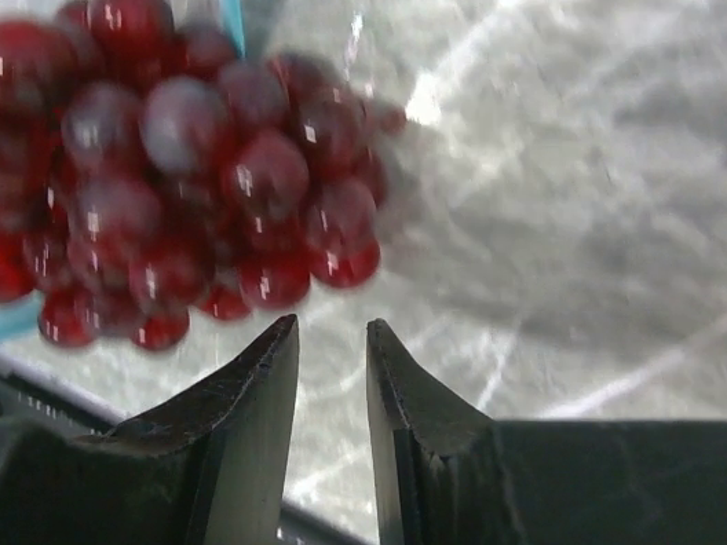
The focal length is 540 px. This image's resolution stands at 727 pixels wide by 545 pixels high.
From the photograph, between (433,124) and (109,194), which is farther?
(433,124)

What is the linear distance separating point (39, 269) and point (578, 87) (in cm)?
14.7

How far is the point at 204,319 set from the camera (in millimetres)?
218

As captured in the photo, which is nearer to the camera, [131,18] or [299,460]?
[131,18]

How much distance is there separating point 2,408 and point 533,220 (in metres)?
0.306

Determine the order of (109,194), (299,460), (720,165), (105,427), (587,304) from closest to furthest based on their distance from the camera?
(109,194), (720,165), (587,304), (299,460), (105,427)

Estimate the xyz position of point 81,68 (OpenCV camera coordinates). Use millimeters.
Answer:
(-63, -46, 117)

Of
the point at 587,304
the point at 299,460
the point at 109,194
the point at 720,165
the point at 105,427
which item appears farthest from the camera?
the point at 105,427

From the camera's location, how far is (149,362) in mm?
242

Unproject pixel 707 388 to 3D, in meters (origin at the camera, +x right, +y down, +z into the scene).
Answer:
(0.103, 0.035, 0.164)

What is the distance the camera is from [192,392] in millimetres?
92

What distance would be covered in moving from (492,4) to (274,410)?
110 mm

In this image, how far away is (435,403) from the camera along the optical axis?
3.47 inches

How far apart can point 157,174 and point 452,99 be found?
0.080 metres

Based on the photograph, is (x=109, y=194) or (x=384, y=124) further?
(x=384, y=124)

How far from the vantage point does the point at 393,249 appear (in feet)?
0.576

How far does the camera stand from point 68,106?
11.6cm

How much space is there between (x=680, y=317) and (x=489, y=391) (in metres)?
0.065

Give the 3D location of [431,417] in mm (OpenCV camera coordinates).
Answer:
(10, 22, 81)

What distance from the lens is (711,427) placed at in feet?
0.114

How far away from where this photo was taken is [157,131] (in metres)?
0.111

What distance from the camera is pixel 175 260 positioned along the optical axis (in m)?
0.124

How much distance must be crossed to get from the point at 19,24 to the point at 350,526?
0.231 meters
